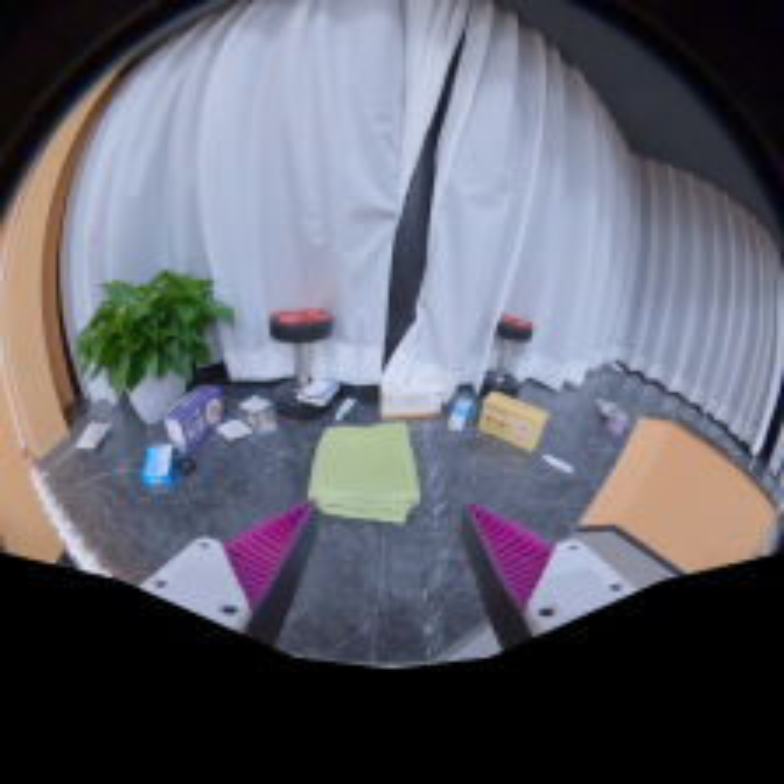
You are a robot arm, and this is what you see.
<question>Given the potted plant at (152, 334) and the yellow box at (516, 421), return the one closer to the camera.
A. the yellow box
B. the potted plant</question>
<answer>B</answer>
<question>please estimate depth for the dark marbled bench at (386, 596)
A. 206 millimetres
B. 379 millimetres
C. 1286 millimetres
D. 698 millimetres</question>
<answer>B</answer>
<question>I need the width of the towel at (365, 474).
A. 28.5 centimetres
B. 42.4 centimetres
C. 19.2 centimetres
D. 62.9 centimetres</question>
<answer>C</answer>
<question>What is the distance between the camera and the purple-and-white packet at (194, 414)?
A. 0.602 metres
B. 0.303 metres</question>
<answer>A</answer>
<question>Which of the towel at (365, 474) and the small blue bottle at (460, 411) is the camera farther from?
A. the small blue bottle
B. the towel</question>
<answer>A</answer>
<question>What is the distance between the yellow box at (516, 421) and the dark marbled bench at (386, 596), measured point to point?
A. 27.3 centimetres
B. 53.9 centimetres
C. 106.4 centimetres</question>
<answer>B</answer>
